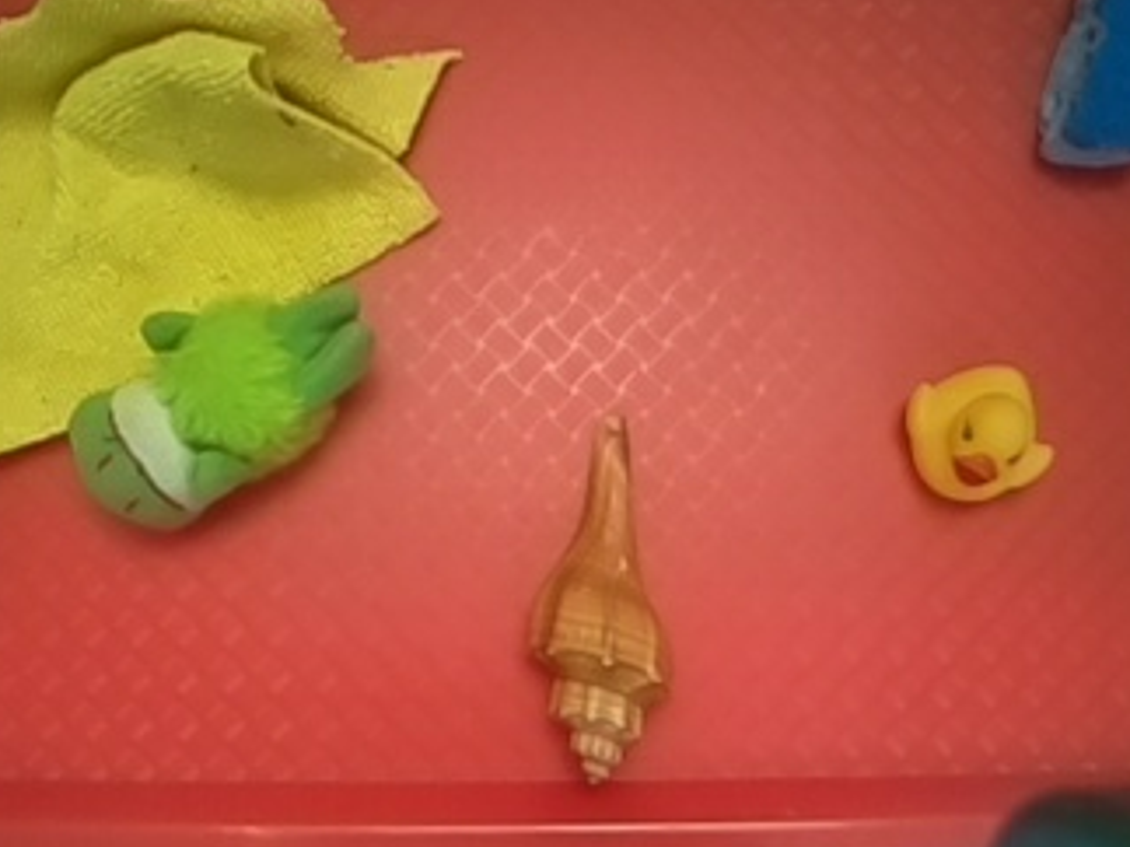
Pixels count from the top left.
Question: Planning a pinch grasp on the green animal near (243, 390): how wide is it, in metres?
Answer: Something like 0.043m.

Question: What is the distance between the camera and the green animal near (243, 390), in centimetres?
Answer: The camera is 25.7cm from the green animal near (243, 390).

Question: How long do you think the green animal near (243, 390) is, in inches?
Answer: It's about 2.8in long.

